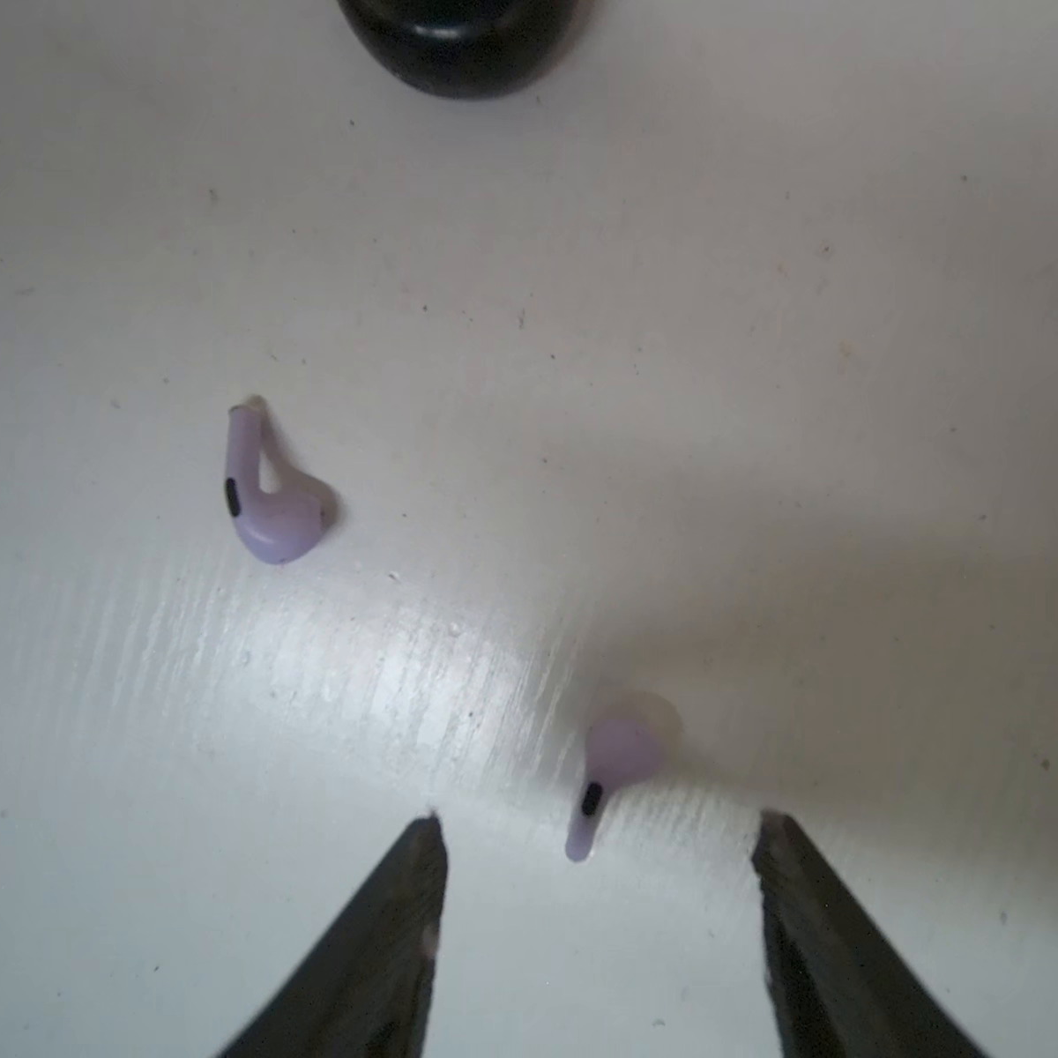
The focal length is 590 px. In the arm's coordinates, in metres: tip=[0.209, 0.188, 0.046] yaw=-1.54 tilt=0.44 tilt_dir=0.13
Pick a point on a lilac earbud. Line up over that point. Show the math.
Lilac earbud: pixel (276, 519)
Going straight down, the gripper lands at: (601, 749)
Offset right in the picture ≈ -0.066 m
Offset up in the picture ≈ 0.048 m
Picture right, in the arm's axes = (cos(yaw), sin(yaw)) = (cos(-1.54), sin(-1.54)) = (0.031, -1.000)
Picture up, in the arm's axes = (-sin(yaw), cos(yaw)) = (1.000, 0.031)
Move = offset right · picture right + offset up · picture up = -0.066 · (0.031, -1.000) + 0.048 · (1.000, 0.031) = (0.046, 0.067) m
Target = tip + move = (0.209, 0.188) + (0.046, 0.067) = (0.255, 0.255) m
Distance to move = √(0.046² + 0.067²) = 0.081 m
Already lined up (within 0.02 m)? 0.081 ≥ 0.02, so no
